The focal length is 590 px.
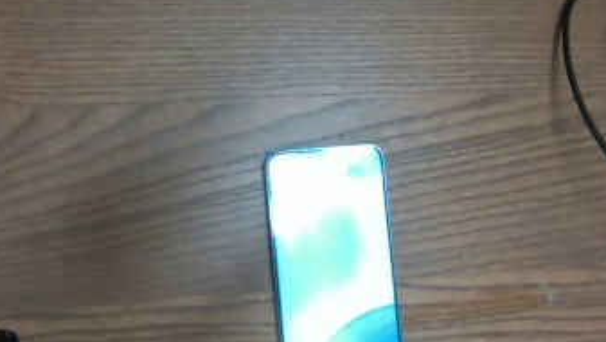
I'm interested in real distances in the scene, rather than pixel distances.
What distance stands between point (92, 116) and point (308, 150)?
134 mm

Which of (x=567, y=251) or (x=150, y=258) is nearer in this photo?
(x=150, y=258)

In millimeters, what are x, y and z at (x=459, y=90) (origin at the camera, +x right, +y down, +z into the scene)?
(106, -55, 396)

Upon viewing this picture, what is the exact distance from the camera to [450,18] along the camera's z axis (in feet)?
1.308

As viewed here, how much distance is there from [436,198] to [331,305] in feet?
0.322

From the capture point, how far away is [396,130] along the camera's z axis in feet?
1.268

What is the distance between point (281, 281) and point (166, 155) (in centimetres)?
10.5

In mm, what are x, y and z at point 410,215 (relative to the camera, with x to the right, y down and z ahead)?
(71, 29, 383)

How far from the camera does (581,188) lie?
40.5cm

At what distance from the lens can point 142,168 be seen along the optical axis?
35.9cm

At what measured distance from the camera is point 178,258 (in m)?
0.358

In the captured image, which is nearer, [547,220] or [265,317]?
[265,317]

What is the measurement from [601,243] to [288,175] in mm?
225

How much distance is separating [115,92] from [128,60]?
0.071 ft

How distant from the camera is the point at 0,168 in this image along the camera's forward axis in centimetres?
34.6

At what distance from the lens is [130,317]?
1.153 ft

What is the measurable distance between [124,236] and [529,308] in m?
0.267

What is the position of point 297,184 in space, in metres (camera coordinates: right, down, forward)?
(-0.003, 0.008, 0.364)

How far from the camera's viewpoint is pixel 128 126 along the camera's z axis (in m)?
0.359

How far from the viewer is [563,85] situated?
1.341ft
